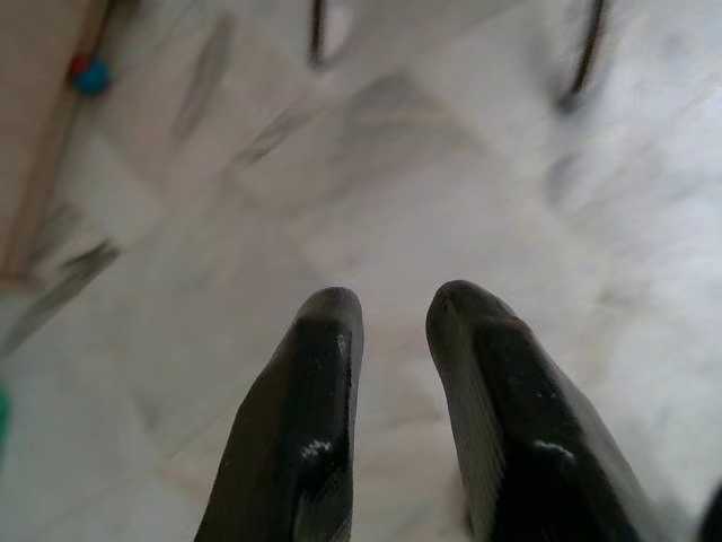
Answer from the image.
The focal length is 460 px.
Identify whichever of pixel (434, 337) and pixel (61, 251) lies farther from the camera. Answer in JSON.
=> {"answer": "pixel (61, 251)"}
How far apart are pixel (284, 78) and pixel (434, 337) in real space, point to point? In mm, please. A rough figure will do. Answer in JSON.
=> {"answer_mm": 835}
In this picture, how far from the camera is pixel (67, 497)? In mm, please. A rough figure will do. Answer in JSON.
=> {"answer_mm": 809}
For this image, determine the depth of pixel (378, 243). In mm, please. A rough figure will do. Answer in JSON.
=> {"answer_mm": 796}
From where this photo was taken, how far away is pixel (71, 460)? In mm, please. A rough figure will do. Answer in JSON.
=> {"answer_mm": 813}
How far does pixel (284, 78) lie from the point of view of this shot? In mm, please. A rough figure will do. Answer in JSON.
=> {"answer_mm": 834}
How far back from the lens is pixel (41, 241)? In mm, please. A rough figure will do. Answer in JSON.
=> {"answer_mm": 859}
